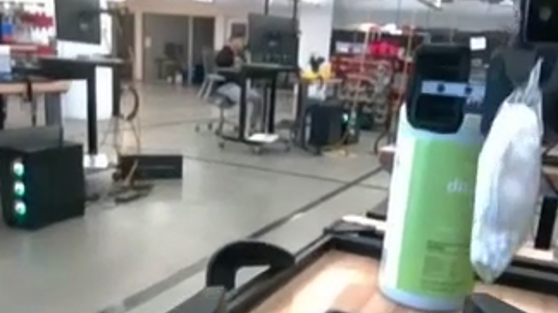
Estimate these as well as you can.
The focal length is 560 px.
> To pick up the white crinkly packet near 507,188, how wide is it across?
approximately 1.3 inches
> Estimate the distance that separates the white crinkly packet near 507,188 and the tall pale-green cylinder near 434,196.
approximately 11.7 inches
> Please report the distance between the lens and the white crinkly packet near 507,188.
approximately 11.1 inches
